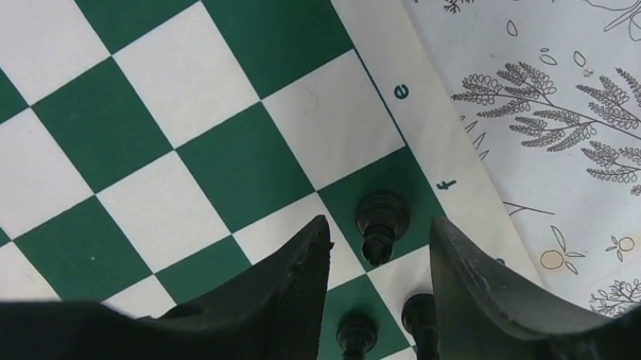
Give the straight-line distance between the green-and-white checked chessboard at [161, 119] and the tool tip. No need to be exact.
It measures 9 centimeters.
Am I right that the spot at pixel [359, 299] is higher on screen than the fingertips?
No.
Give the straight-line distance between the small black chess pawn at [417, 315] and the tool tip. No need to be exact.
It measures 4 centimeters.
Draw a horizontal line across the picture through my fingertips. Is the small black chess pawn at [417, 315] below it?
Yes.
